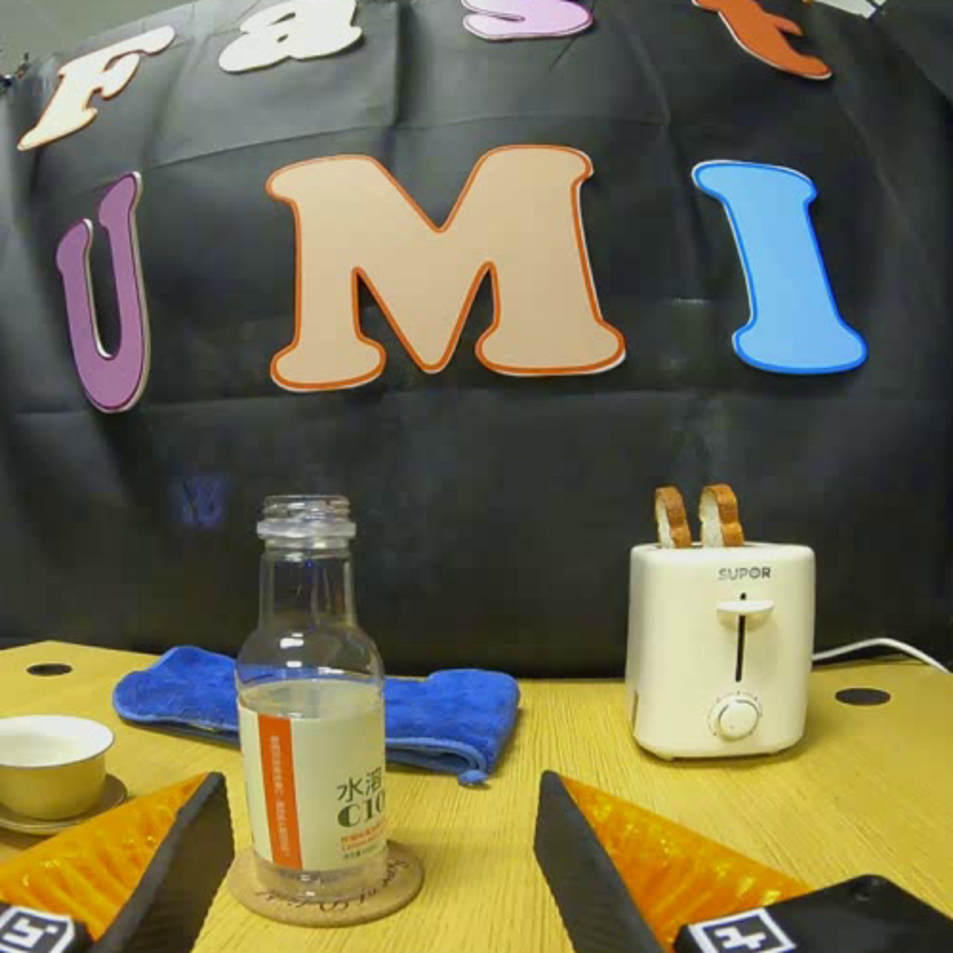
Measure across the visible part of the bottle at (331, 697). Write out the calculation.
True size ≈ 5.8 cm
Opposite edges: (239, 699), (382, 697)
Size in the image = sqrt((382 - 239)^2 + (699 - 697)^2) = 143 px
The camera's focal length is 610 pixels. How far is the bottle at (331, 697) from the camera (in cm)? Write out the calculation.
Depth = focal length * true size / size in the image = 610 * 5.8 / 143 = 24.7 cm
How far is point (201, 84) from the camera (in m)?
0.660
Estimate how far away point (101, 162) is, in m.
0.697
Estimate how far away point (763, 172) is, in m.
0.512
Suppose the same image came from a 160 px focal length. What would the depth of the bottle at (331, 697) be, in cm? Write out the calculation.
Depth = focal length * true size / size in the image = 160 * 5.8 / 143 = 6.5 cm
